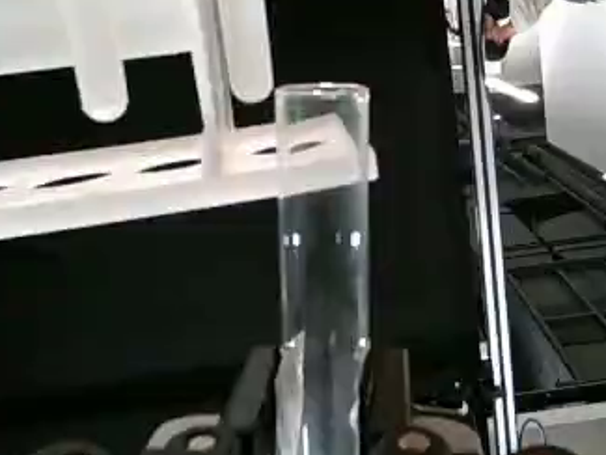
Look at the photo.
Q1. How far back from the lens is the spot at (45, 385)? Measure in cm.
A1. Along the camera's viewing axis, the spot at (45, 385) is 152.9 cm out.

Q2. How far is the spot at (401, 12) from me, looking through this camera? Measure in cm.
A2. The spot at (401, 12) sits 134.9 cm from the camera.

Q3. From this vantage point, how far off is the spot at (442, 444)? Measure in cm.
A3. From the lens, the spot at (442, 444) is about 11.0 cm away.

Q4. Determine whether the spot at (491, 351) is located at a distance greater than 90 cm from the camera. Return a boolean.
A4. True

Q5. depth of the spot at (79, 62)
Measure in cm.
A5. The spot at (79, 62) has a depth from the camera of 15.9 cm.

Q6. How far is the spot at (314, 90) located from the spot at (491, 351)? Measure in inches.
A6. distance from the spot at (314, 90) to the spot at (491, 351) is roughly 56.1 in

